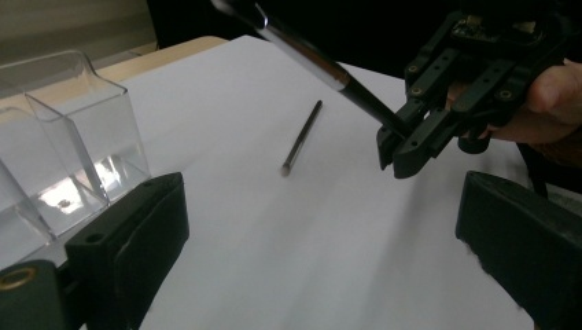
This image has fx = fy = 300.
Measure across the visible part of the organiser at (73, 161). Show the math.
True size ~ 13.2 cm
Edges: (75, 51), (75, 227)
Apparent size = 227 - 51 = 176 px
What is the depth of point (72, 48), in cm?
132.9
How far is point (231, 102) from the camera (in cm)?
38.4
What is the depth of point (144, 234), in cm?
6.9
